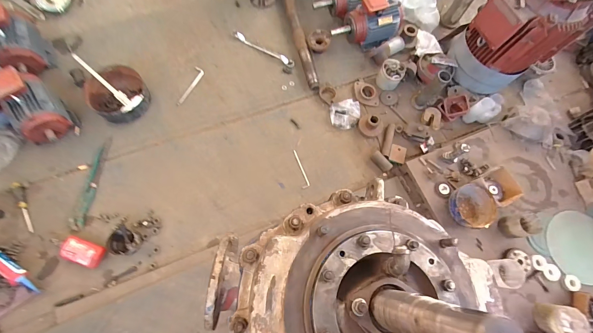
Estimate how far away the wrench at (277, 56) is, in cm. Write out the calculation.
Edge pixels: (233, 33), (294, 65)
Physical size across the view ≈ 36.3 cm
Size in the image = √((294 − 233)² + (65 − 33)²) = 69 px
Focal length ≈ 300 px
Depth = focal length × physical size / size in the image = 300 × 36.3 / 69 = 157.8 cm
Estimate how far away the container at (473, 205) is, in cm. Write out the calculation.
Edge pixels: (448, 206), (498, 206)
Physical size across the view ≈ 20.6 cm
Size in the image = 498 − 448 = 50 px
Depth = focal length × physical size / size in the image = 300 × 20.6 / 50 = 123.6 cm
